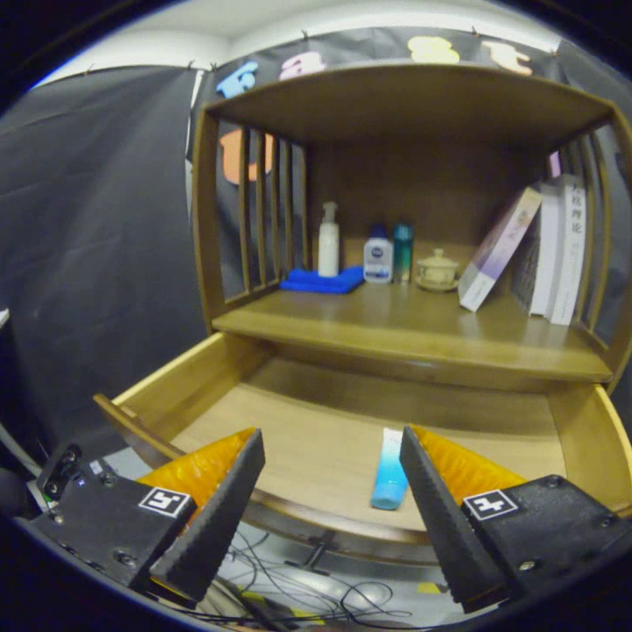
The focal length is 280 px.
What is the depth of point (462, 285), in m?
0.48
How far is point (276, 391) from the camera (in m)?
0.41
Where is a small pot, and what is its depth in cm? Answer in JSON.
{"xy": [435, 269], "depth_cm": 49.9}
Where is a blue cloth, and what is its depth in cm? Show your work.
Location: (303, 282)
Edge pixels: (282, 283), (362, 279)
Span in pixels = sqrt((362 - 282)^2 + (283 - 279)^2) = 80 px
Physical span ≈ 16.0 cm
Depth = focal length * physical span / span in pixels = 280 * 16.0 / 80 = 56.0 cm
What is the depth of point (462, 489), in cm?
7.9
